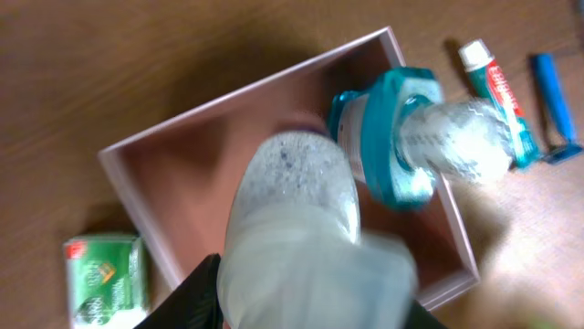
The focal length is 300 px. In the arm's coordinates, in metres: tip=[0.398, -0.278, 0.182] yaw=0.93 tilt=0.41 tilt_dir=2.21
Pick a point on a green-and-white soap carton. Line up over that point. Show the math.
Green-and-white soap carton: pixel (106, 269)
Where the gripper would land: (268, 188)
Offset right in the picture: about -0.136 m
Offset up in the picture: about -0.062 m
Picture right, in the arm's axes = (cos(yaw), sin(yaw)) = (cos(0.93), sin(0.93)) = (0.598, 0.802)
Picture up, in the arm's axes = (-sin(yaw), cos(yaw)) = (-0.802, 0.598)
Move = offset right * picture right + offset up * picture up = -0.136 * (0.598, 0.802) + (-0.062) * (-0.802, 0.598) = (-0.032, -0.146) m
New position = tip + move = (0.398, -0.278) + (-0.032, -0.146) = (0.366, -0.424) m
Length of the move = sqrt((-0.032)^2 + (-0.146)^2) = 0.149 m
Lined up already (within 0.02 m)? 0.149 >= 0.02, so no
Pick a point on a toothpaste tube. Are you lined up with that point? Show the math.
Toothpaste tube: pixel (484, 69)
Where the gripper would land: (268, 188)
Offset right in the picture: about 0.202 m
Offset up in the picture: about 0.113 m
Picture right, in the arm's axes = (cos(yaw), sin(yaw)) = (cos(0.93), sin(0.93)) = (0.598, 0.802)
Picture up, in the arm's axes = (-sin(yaw), cos(yaw)) = (-0.802, 0.598)
Move = offset right * picture right + offset up * picture up = 0.202 * (0.598, 0.802) + 0.113 * (-0.802, 0.598) = (0.030, 0.230) m
New position = tip + move = (0.398, -0.278) + (0.030, 0.230) = (0.428, -0.048) m
Length of the move = sqrt(0.030^2 + 0.230^2) = 0.232 m
Lined up (within 0.02 m)? 0.232 >= 0.02, so no
